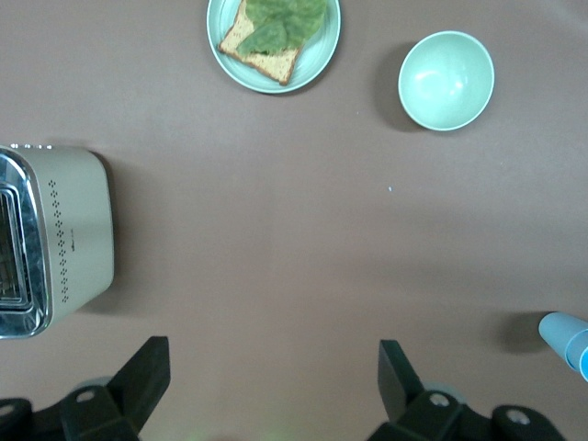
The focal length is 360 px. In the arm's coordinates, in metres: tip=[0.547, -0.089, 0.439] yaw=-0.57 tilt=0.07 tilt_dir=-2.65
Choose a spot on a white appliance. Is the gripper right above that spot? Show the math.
White appliance: pixel (56, 218)
Going straight down, the gripper lands at: (299, 222)
Error right in the image: about -0.313 m
Error up in the image: about 0.032 m
Image right, in the arm's axes = (cos(yaw), sin(yaw)) = (cos(-0.57), sin(-0.57)) = (0.842, -0.540)
Image up, in the arm's axes = (-sin(yaw), cos(yaw)) = (0.540, 0.842)
Move = error right * image right + error up * image up = -0.313 * (0.842, -0.540) + 0.032 * (0.540, 0.842) = (-0.246, 0.196) m
Goal = tip + move = (0.547, -0.089) + (-0.246, 0.196) = (0.301, 0.107) m
Length of the move = sqrt((-0.246)^2 + 0.196^2) = 0.315 m
Lined up (within 0.02 m)? 0.315 >= 0.02, so no
